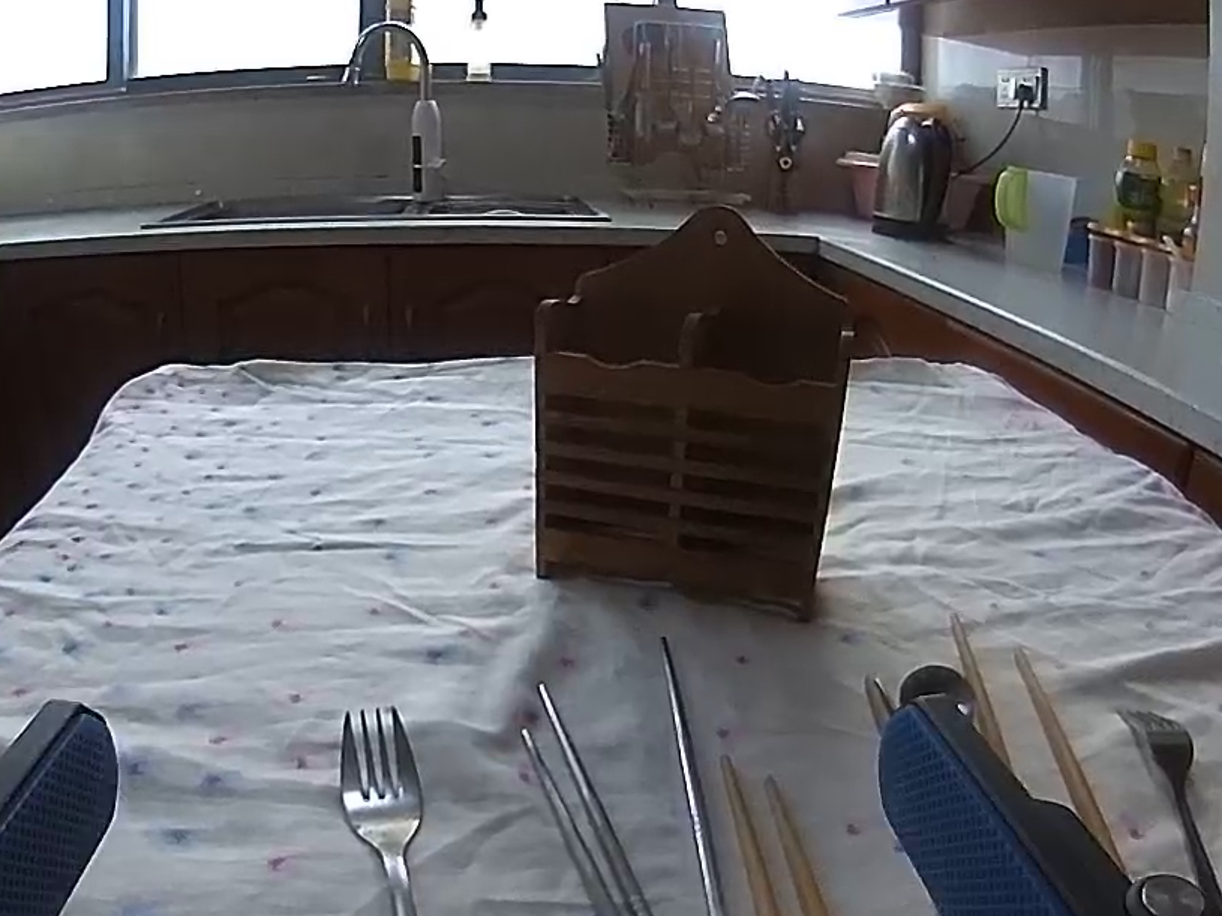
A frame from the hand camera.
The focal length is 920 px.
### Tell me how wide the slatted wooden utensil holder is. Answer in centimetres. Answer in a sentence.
The span of the slatted wooden utensil holder from edge to edge is 14.5cm.

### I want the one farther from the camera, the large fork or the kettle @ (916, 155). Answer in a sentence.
Between the large fork and the kettle @ (916, 155), the more distant from the lens is the kettle.

